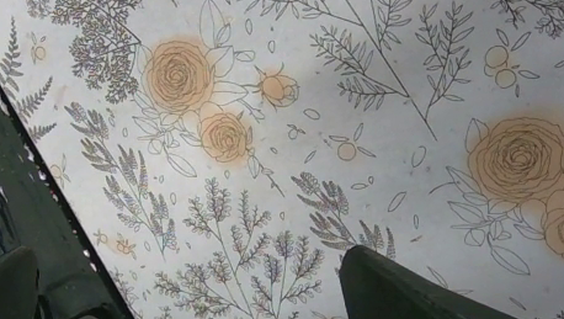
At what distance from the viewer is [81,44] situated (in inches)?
11.71

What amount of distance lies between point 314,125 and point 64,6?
0.16m

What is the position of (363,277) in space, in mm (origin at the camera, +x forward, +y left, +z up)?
(135, -20, -29)

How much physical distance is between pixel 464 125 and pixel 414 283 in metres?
0.17

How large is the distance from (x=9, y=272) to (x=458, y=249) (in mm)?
220

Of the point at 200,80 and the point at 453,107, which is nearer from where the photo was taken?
the point at 453,107

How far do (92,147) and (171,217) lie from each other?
0.211ft

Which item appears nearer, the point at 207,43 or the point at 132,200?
the point at 207,43

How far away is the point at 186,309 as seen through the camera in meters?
0.32

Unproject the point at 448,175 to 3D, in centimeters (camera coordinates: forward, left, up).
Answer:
(27.0, -7.8, -0.8)

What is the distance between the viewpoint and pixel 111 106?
301 millimetres

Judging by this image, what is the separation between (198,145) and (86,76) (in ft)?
0.26

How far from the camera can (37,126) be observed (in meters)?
0.31

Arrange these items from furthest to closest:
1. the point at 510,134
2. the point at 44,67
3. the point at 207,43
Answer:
the point at 44,67 → the point at 207,43 → the point at 510,134

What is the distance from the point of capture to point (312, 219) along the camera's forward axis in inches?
11.37

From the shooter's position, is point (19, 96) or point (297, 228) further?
point (19, 96)

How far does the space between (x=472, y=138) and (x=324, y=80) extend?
7.3 centimetres

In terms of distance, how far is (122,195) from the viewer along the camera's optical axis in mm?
311

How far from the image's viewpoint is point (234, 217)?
298 mm

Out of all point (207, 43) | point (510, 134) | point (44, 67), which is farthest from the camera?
point (44, 67)

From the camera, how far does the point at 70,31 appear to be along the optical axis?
297mm

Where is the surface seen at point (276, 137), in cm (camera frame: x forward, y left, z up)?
(28.4, 0.4, 1.1)

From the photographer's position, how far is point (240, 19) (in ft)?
0.91
